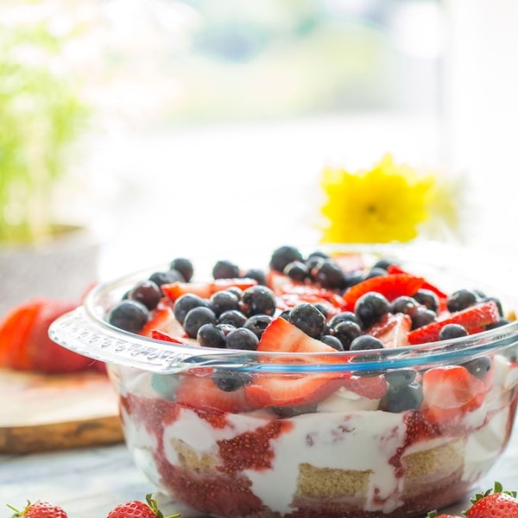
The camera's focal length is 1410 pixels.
Input: Which object lies further away from the lens, the yellow flower seen at (375, 203) or the strawberry seen at (461, 318)?
(A) the yellow flower (B) the strawberry
Output: A
Input: The yellow flower seen at (375, 203) length?
(A) 6.0 centimetres (B) 9.3 centimetres
Output: A
Input: Distance of the blueberry seen at (230, 380) relative to the sliced strawberry seen at (291, 389)?
(A) 2.3 centimetres (B) 4.7 centimetres (C) 9.6 centimetres (D) 1.1 centimetres
Output: A
Input: What size is the sliced strawberry seen at (291, 389) along its longest edge?
(A) 5.9 centimetres (B) 9.6 centimetres (C) 3.6 centimetres
Output: C
